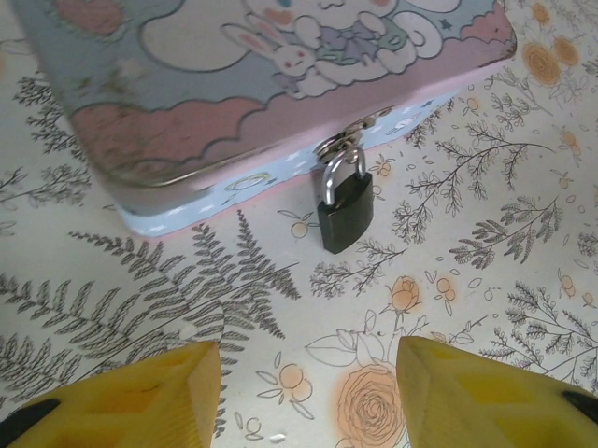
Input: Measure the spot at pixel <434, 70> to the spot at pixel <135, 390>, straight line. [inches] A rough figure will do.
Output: Around 5 in
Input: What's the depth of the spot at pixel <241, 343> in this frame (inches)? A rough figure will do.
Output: Around 6 in
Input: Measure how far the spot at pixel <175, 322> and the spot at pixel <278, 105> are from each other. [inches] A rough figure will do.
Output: Around 4 in
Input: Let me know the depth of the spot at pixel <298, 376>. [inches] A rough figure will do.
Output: Around 6 in
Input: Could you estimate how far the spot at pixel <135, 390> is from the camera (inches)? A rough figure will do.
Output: Around 3 in
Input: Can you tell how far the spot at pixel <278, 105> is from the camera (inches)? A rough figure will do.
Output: Around 4 in
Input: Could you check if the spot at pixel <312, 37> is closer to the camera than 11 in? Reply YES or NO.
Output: YES
